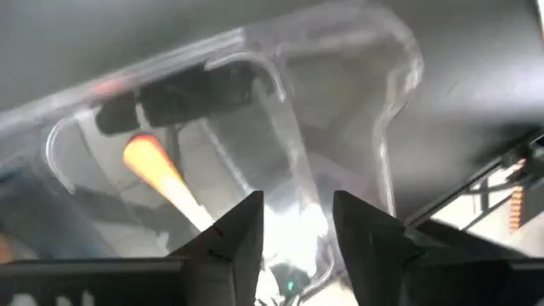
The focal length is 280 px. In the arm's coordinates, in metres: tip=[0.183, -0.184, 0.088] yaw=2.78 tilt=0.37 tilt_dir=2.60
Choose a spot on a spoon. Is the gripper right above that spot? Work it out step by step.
Spoon: pixel (161, 173)
Spot straight below the gripper: (240, 131)
Error right in the picture ≈ -0.054 m
Error up in the picture ≈ -0.023 m
Picture right, in the arm's axes = (cos(yaw), sin(yaw)) = (cos(2.78), sin(2.78)) = (-0.935, 0.354)
Picture up, in the arm's axes = (-sin(yaw), cos(yaw)) = (-0.354, -0.935)
Move = error right × picture right + error up × picture up = -0.054 × (-0.935, 0.354) + (-0.023) × (-0.354, -0.935) = (0.059, 0.002) m
Goal = tip + move = (0.183, -0.184) + (0.059, 0.002) = (0.242, -0.182) m
Distance to move = √(0.059² + 0.002²) = 0.059 m
Lined up (within 0.02 m)? 0.059 ≥ 0.02, so no
